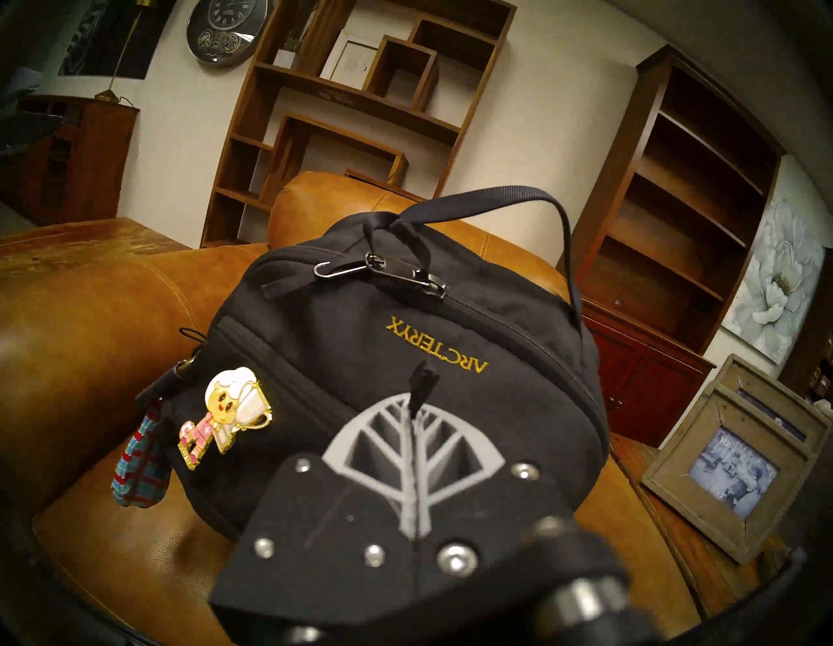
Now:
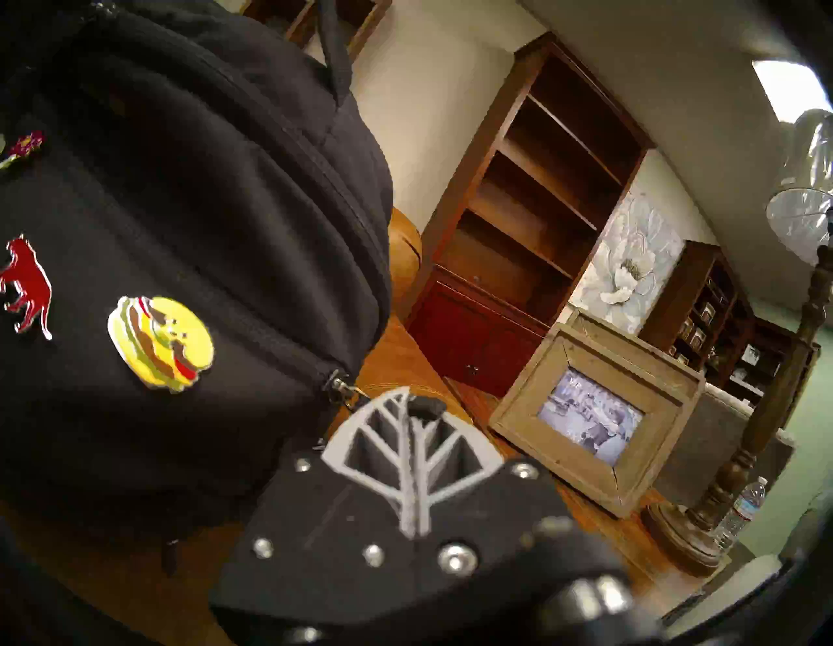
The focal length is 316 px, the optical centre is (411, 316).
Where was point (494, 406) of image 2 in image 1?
[647, 460]
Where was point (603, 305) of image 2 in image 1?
[756, 326]
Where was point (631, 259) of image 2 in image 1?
[780, 273]
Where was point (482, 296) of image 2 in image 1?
[627, 327]
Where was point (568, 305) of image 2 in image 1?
[720, 329]
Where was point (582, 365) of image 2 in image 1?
[732, 424]
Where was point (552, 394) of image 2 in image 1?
[703, 452]
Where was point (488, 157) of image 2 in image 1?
[626, 181]
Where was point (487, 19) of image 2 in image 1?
[602, 37]
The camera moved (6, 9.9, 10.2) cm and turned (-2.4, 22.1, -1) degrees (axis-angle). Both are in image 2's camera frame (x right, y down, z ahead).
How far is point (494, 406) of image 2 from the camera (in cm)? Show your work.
Same point in image 1: (647, 460)
Lens distortion: too large to triangulate
Depth ≈ 75.4 cm
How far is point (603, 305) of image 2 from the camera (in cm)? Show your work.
Same point in image 1: (756, 326)
Lens distortion: too large to triangulate
Depth ≈ 231.3 cm
